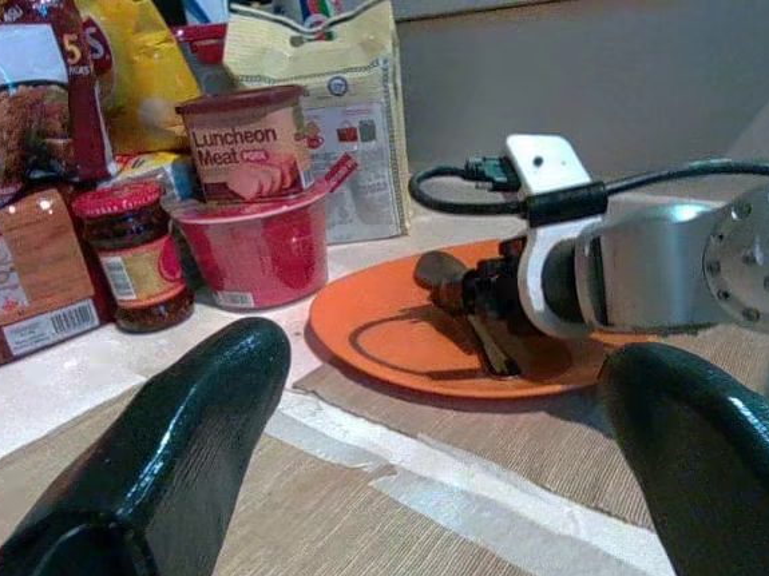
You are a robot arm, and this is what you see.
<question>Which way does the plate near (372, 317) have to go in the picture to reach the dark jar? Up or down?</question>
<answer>Up.</answer>
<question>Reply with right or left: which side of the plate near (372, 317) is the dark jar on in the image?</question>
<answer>Left.</answer>
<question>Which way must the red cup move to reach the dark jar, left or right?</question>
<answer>Left.</answer>
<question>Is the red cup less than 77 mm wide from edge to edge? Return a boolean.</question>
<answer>False</answer>
